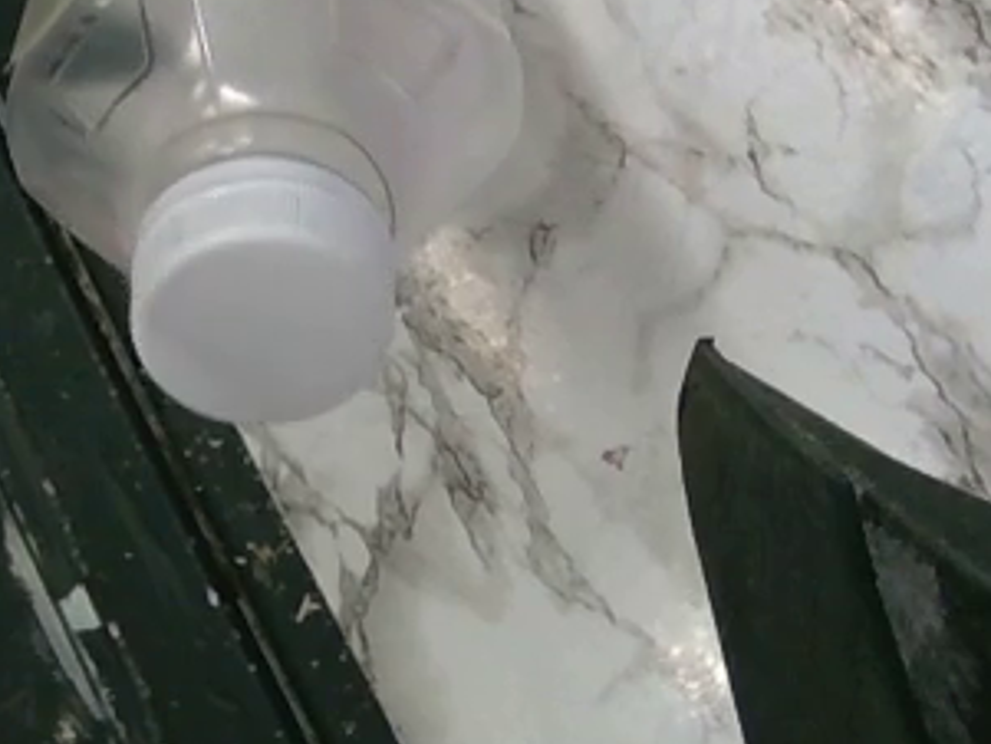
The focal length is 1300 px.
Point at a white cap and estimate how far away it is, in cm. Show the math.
Position in the image: (261, 258)
Edges: (263, 159), (263, 423)
Size in pixels = 423 - 159 = 264 px
True size: about 4.1 cm
Distance from the camera = focal length * true size / size in pixels = 1300 * 4.1 / 264 = 20.2 cm
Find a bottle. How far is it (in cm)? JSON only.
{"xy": [268, 80], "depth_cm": 20.7}
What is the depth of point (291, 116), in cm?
20.3
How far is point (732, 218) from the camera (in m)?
0.380
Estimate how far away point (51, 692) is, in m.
0.460
